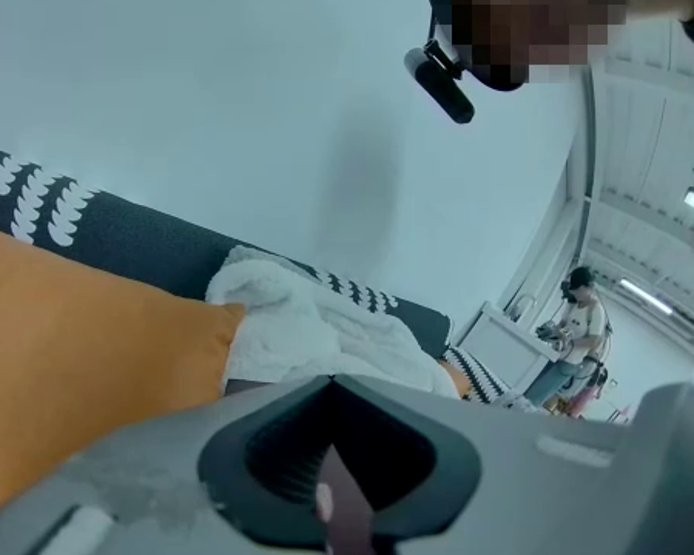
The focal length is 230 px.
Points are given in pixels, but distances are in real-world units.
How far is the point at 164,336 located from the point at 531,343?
1464mm

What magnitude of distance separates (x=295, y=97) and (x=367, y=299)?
464 mm

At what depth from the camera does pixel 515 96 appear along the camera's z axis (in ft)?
2.05

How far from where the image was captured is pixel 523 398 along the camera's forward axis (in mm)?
728

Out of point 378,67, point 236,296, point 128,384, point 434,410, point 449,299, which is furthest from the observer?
point 449,299

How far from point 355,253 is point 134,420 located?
0.51m

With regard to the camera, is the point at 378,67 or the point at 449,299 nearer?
the point at 378,67

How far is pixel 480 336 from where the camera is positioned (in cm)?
125.1

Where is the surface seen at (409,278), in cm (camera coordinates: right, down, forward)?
(19.9, 0.4, 74.1)

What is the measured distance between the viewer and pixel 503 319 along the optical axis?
46.75 inches

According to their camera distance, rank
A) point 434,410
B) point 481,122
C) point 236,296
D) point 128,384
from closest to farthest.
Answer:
point 434,410
point 128,384
point 236,296
point 481,122

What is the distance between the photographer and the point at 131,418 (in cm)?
12.3

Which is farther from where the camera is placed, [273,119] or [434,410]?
[273,119]

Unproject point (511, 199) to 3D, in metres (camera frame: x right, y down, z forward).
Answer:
(0.740, -0.333, 0.909)

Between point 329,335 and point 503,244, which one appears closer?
point 329,335

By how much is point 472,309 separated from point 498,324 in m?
0.20

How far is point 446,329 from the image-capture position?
3.024ft

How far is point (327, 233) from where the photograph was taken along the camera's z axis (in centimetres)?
50.0

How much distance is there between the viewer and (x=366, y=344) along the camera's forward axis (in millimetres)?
439

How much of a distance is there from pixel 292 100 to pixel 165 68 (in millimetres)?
214

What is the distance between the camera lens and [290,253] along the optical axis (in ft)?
1.55

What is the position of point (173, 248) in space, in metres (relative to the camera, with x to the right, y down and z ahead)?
(-0.254, -0.039, 0.289)

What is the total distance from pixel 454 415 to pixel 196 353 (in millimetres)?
215
